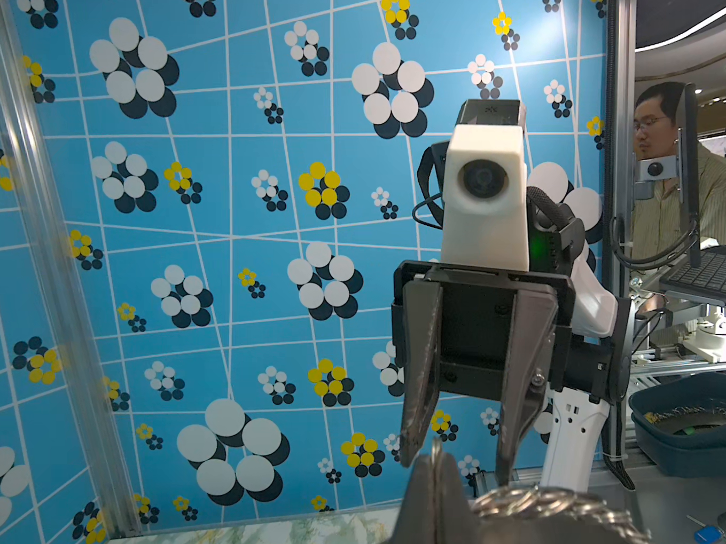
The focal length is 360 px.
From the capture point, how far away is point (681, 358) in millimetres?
960

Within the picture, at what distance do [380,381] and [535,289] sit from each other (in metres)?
0.61

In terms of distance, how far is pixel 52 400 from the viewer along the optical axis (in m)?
0.73

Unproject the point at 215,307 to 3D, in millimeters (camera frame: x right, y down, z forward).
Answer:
(-274, 63, 755)

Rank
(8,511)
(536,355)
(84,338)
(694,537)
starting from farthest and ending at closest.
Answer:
(84,338) > (8,511) > (694,537) > (536,355)

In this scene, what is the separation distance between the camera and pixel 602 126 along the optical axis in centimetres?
60.2

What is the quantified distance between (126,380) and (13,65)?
52.3cm

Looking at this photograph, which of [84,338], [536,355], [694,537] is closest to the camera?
[536,355]

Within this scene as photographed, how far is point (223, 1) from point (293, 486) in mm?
862

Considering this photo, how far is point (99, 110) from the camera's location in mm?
693

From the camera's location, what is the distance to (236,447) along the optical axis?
80.1 centimetres

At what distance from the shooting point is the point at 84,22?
2.188 feet

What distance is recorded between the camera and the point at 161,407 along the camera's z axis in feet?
2.62

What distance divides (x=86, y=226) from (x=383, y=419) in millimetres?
644

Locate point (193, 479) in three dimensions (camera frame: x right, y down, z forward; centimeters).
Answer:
(-34.0, 40.4, 82.2)

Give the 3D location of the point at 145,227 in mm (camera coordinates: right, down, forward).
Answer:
(-382, -76, 731)

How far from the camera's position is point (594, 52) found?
0.58 m

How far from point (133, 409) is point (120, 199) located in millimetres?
384

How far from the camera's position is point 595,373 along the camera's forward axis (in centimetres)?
40.3

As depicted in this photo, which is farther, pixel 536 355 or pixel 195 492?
pixel 195 492

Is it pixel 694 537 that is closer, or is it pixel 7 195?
pixel 694 537

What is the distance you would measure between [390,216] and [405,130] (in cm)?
14.8

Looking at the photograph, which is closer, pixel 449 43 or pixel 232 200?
pixel 449 43
